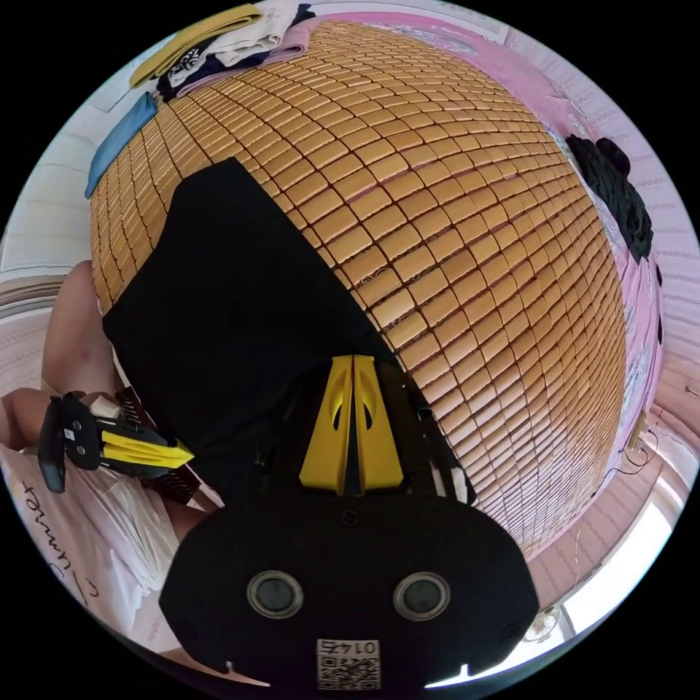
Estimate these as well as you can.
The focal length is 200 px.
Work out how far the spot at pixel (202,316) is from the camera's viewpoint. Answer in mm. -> 170
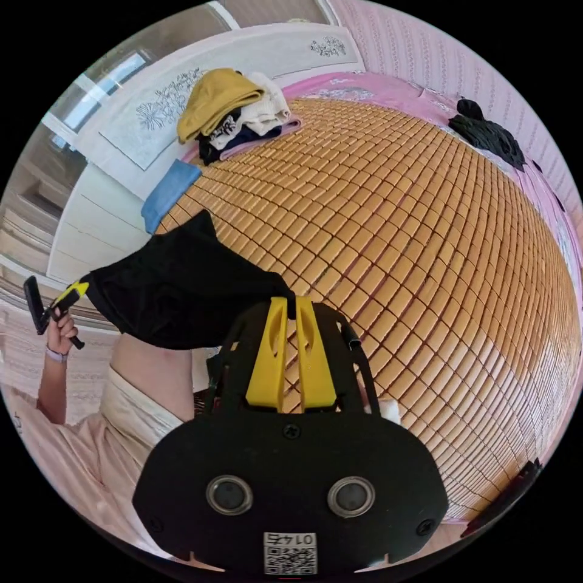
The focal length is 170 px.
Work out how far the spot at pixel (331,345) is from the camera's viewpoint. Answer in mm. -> 79
